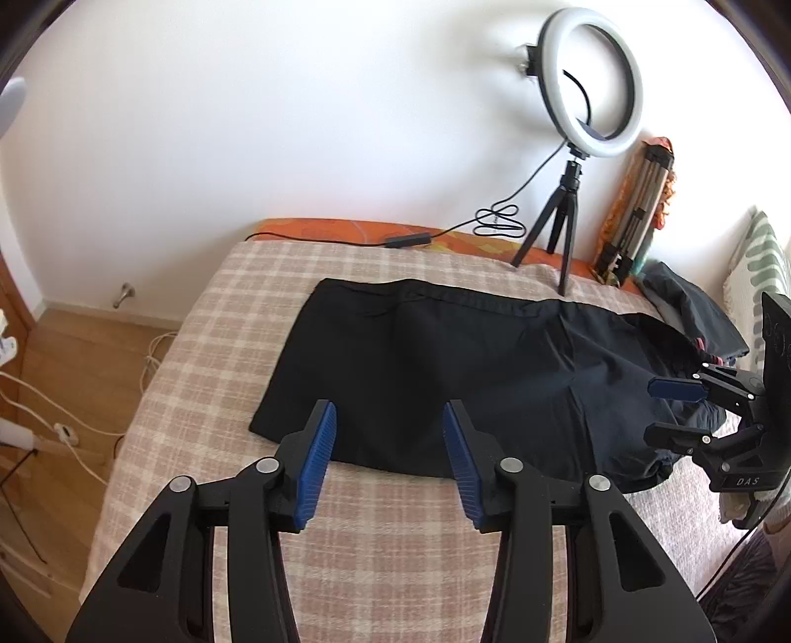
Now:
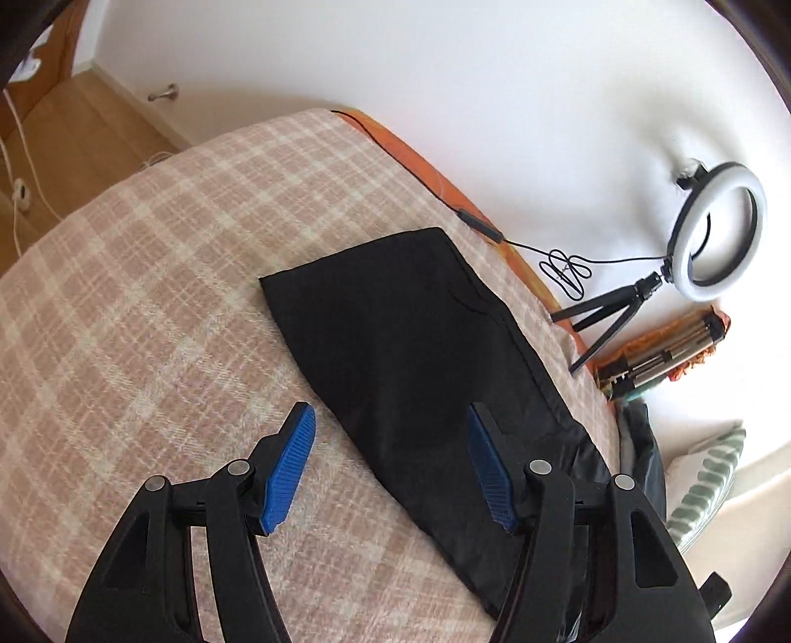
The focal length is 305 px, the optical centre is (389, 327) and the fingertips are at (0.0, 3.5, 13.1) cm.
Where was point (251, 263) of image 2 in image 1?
[256, 391]
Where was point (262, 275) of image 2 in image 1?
[264, 394]
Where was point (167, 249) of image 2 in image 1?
[203, 414]
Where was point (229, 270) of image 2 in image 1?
[245, 404]
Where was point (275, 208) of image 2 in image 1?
[251, 346]
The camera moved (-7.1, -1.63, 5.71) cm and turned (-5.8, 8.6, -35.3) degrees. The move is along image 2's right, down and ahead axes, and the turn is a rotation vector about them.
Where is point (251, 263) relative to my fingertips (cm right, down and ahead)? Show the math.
Same point in image 1: (256, 391)
Lens distortion: too large to triangulate
Estimated depth ≈ 17.1 cm
Right of the camera ≈ -8.5 cm
Down from the camera ≈ -3.9 cm
From the fingertips = (right, down, depth) − fingertips = (-8.5, -3.9, 17.1) − (0.0, 3.5, 13.1) = (-8.5, -7.4, 4.0) cm
Between the fingers? no
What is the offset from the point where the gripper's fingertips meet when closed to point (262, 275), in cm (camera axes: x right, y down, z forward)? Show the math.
Same point in image 1: (264, 394)
Lens distortion: too large to triangulate
Estimated depth ≈ 17.2 cm
Right of the camera ≈ -7.7 cm
Down from the camera ≈ -3.1 cm
From the fingertips = (right, down, depth) − fingertips = (-7.7, -3.1, 17.2) − (0.0, 3.5, 13.1) = (-7.7, -6.6, 4.1) cm
Between the fingers? no
